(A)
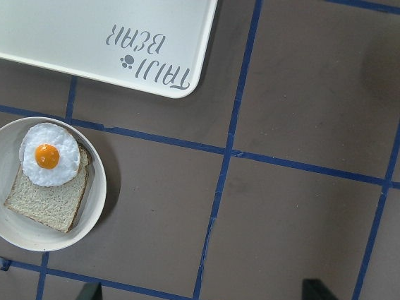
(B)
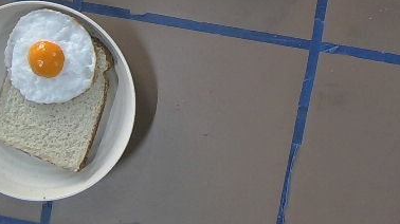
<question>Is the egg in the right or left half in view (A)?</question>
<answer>left</answer>
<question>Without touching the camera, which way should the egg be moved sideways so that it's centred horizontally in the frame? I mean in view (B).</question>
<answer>right</answer>
